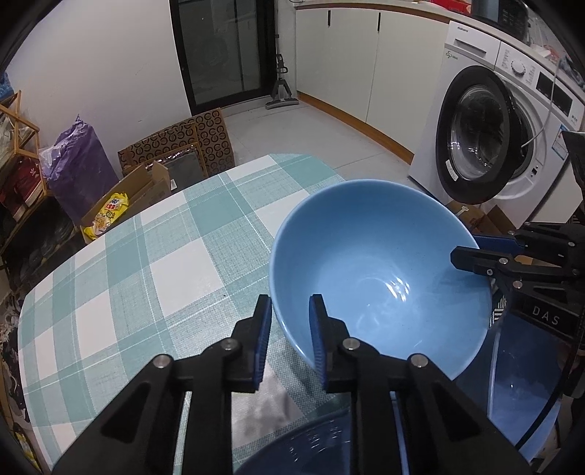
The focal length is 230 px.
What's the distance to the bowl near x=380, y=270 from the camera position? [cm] 20.5 centimetres from the camera.
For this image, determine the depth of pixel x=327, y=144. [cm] Maybe 118.6 centimetres.
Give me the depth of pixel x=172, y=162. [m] About 0.767 metres.
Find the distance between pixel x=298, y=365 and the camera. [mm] Depth: 177 millimetres.
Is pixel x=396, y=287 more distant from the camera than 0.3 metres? no
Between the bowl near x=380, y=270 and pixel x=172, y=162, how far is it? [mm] 865 millimetres or so.
